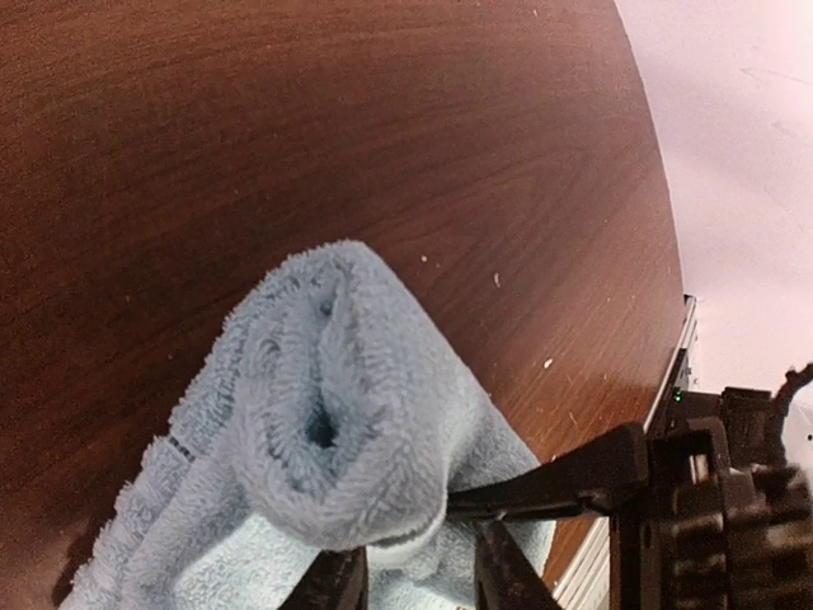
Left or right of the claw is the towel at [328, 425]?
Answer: Left
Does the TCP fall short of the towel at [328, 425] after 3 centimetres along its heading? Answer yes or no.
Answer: No
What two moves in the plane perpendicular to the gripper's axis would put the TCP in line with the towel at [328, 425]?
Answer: 2.2 centimetres to the left / 2.5 centimetres up
